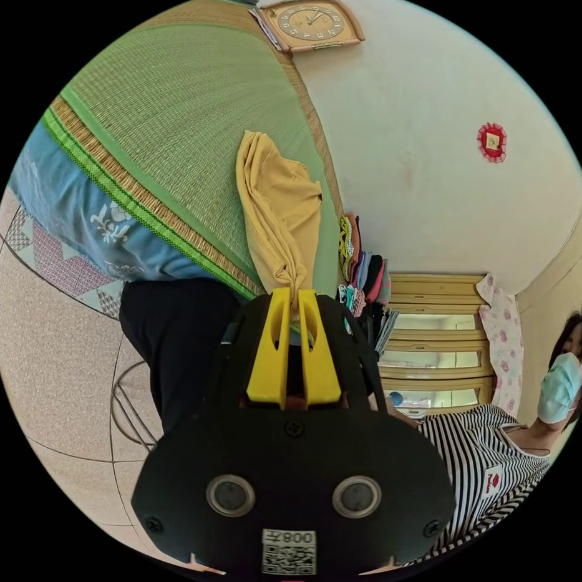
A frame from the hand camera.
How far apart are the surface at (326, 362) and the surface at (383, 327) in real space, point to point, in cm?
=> About 143.4 cm apart.
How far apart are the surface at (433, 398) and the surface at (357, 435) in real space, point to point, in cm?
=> About 218.1 cm apart.
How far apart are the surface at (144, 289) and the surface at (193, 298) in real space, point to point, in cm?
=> About 14.4 cm apart.
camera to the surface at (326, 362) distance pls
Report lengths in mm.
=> It's 73 mm away.
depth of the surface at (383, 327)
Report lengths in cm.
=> The surface at (383, 327) sits about 128.1 cm away.
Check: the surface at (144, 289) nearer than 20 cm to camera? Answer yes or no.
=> no
